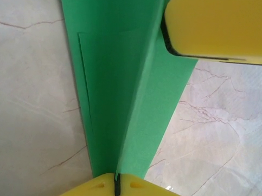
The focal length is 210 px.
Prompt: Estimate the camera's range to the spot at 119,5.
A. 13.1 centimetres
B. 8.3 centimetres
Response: B

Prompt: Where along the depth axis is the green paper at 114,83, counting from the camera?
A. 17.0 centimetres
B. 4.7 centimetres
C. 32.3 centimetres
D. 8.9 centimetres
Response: D

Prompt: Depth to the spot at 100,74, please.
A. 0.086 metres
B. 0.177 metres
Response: A

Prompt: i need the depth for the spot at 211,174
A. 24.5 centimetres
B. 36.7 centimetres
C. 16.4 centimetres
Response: C

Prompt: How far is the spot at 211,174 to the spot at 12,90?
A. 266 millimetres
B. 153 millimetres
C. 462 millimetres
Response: B

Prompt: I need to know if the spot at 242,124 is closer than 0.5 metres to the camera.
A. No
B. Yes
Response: B

